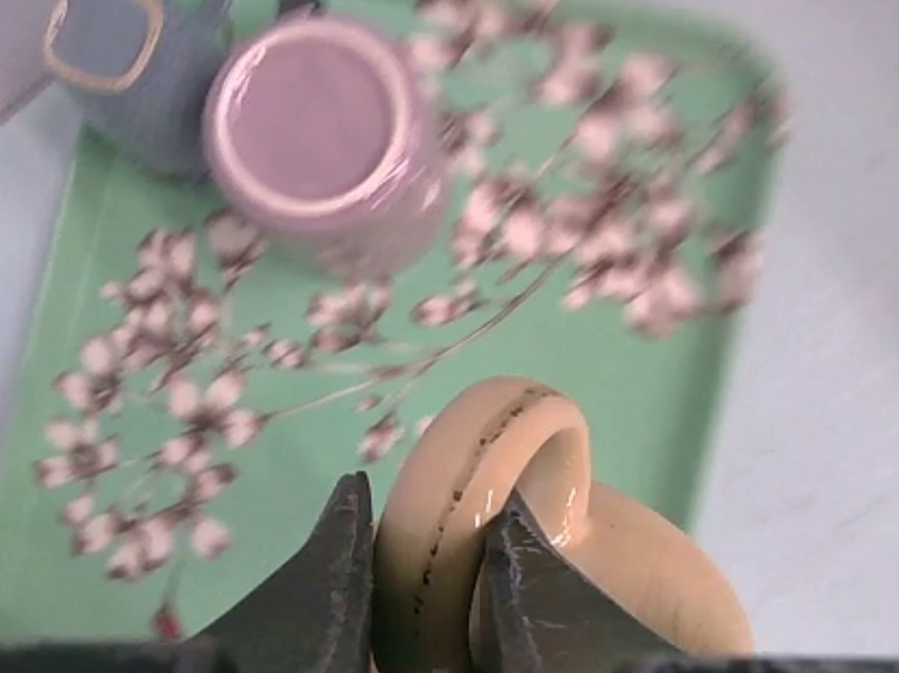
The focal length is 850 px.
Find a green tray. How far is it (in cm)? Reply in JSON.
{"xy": [207, 381], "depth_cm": 39.0}
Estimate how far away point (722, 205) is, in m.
0.373
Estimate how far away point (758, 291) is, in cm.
37.4
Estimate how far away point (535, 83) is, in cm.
38.1
